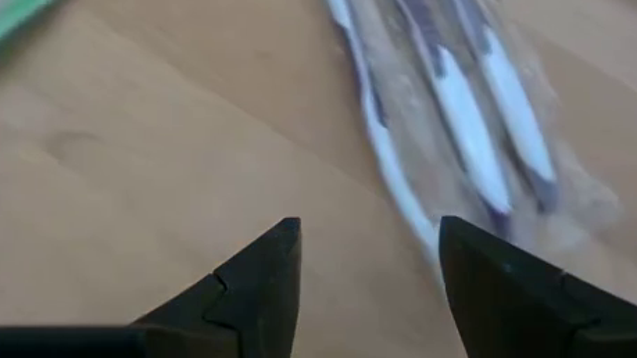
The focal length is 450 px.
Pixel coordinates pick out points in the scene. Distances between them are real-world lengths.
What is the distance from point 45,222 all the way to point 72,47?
0.060 metres

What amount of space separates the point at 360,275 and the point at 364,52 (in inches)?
3.17

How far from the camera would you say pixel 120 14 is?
0.157 meters

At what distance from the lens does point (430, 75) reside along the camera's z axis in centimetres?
16.0

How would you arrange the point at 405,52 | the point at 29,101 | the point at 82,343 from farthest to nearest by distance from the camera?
the point at 405,52 > the point at 29,101 > the point at 82,343

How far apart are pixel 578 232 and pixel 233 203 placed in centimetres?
11.8

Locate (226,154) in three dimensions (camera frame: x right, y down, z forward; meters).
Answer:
(-0.030, -0.008, 0.148)

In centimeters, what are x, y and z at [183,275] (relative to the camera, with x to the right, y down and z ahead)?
(-4.0, 2.9, 13.6)

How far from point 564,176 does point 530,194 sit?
17mm

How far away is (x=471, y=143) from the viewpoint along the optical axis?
0.149 m

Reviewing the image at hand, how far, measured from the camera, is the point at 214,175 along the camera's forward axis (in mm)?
146

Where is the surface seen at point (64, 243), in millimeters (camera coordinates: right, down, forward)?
(-76, 19, 135)

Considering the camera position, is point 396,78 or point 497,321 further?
point 396,78

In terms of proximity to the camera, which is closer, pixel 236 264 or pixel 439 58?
pixel 236 264

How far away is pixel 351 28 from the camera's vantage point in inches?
6.41

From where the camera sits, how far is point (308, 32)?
0.164m

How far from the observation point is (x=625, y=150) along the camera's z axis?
16.6 cm

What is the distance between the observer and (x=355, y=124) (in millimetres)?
156

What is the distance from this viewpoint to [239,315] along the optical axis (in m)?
0.061

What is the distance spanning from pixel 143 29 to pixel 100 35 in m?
0.015

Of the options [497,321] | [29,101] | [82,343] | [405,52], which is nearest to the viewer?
[82,343]

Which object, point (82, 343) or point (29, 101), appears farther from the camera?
point (29, 101)
